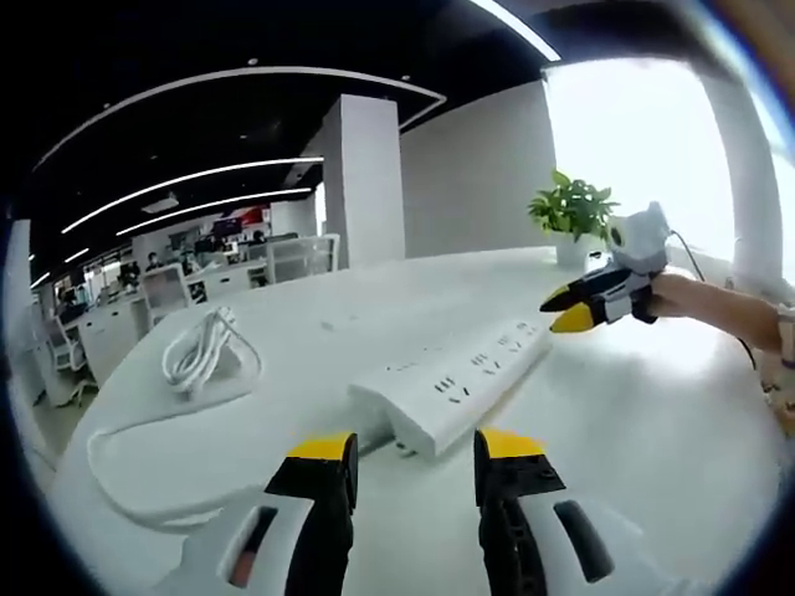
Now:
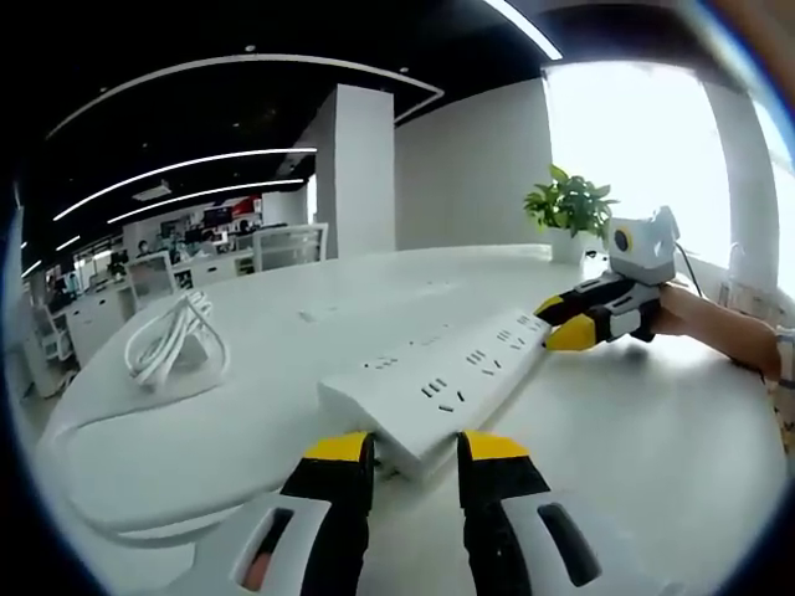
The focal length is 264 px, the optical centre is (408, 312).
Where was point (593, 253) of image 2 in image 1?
[597, 255]
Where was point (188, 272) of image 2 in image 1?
[200, 283]
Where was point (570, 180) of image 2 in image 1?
[572, 185]
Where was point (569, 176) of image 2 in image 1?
[571, 181]
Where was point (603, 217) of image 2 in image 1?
[604, 220]
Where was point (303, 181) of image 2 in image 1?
[311, 190]
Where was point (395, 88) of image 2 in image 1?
[398, 96]
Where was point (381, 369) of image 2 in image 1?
[402, 371]
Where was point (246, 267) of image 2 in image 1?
[257, 277]
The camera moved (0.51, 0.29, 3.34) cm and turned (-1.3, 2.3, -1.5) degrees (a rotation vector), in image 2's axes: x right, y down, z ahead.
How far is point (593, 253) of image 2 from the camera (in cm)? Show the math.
Same point in image 1: (597, 255)
Lens distortion: too large to triangulate
Depth ≈ 103.2 cm
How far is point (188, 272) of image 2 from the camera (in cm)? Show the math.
Same point in image 1: (200, 283)
Lens distortion: too large to triangulate
Depth ≈ 147.5 cm
